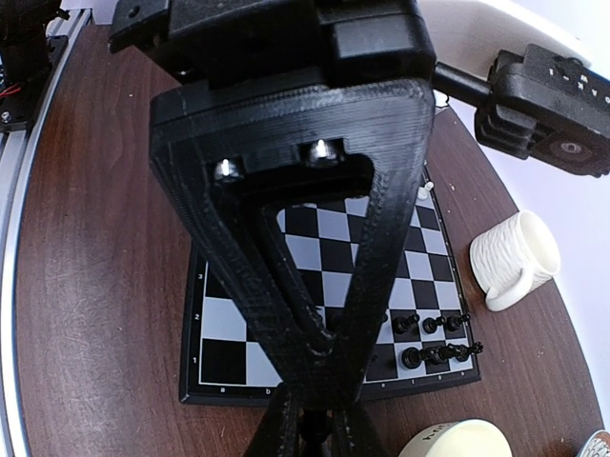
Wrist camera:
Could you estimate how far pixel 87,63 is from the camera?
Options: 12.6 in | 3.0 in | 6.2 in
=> 12.6 in
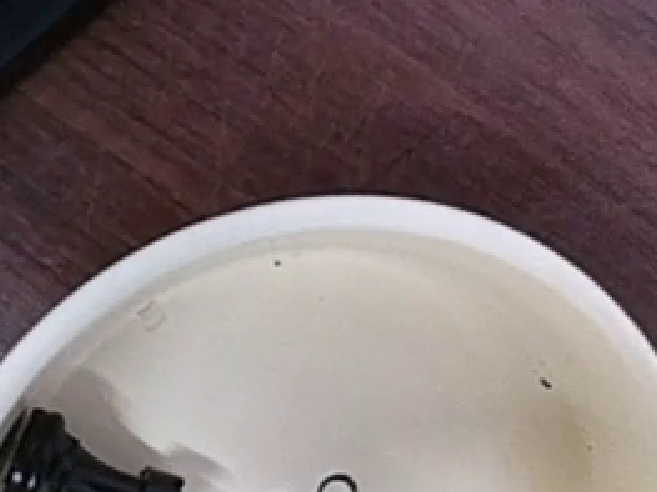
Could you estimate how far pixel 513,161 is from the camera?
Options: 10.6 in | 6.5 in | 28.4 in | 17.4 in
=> 6.5 in
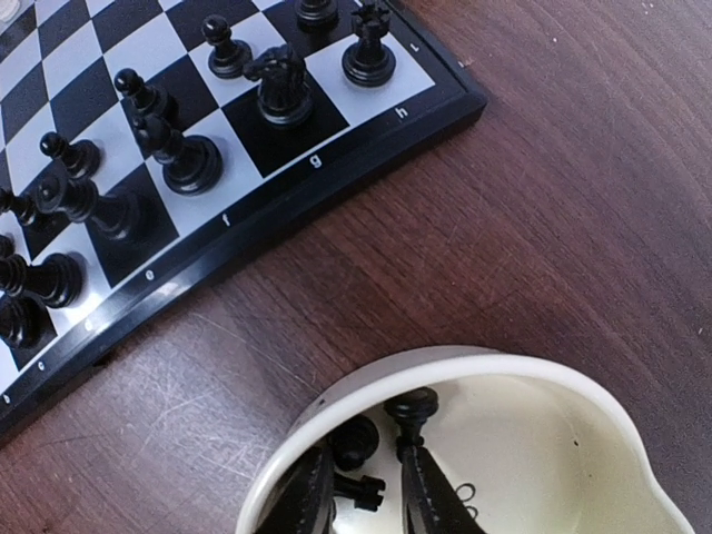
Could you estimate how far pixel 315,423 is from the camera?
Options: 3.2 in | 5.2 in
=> 3.2 in
